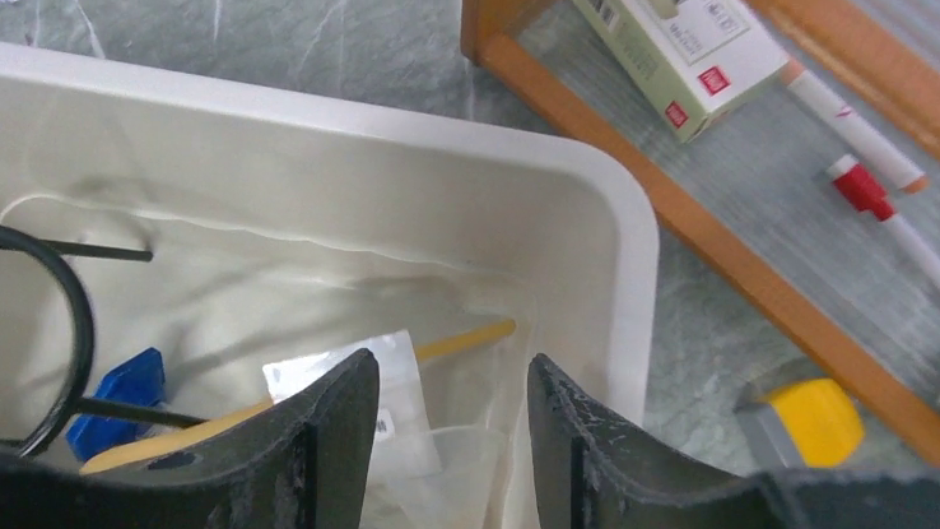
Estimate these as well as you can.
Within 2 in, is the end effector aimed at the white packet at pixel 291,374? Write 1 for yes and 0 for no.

0

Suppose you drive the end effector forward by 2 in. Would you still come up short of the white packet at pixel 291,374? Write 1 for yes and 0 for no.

0

